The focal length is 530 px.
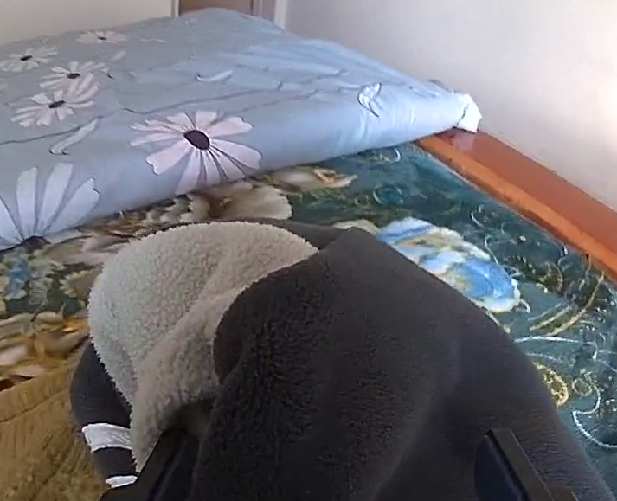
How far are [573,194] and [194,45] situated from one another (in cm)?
80.1

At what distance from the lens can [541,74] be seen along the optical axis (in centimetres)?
174.3

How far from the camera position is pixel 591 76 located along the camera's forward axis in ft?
5.111

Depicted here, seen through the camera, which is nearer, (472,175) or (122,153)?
(122,153)

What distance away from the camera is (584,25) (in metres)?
1.519

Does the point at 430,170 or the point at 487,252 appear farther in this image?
the point at 430,170

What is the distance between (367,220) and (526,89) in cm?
156.7

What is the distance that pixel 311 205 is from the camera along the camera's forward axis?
1.968ft

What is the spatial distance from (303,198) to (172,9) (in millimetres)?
1416

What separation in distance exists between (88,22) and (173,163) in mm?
1305

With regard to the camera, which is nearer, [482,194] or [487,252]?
[487,252]

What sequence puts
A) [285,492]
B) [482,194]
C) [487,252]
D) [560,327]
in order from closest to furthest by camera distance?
[285,492] → [560,327] → [487,252] → [482,194]

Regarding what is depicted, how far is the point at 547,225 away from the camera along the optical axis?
592 mm

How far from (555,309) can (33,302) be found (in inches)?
18.94

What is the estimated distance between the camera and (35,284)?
1.496 ft

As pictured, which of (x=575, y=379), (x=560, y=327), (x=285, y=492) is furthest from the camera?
(x=560, y=327)

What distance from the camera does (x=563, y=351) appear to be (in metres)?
0.408

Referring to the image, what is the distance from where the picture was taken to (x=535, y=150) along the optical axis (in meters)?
1.867

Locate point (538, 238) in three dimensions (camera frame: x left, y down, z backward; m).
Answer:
(-0.261, -0.017, -0.565)

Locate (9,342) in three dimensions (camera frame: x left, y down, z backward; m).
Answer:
(0.252, 0.072, -0.389)

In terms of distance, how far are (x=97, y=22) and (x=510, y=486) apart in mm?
1846

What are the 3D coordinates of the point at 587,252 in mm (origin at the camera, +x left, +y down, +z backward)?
(-318, -3, -549)

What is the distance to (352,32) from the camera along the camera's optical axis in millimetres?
2675
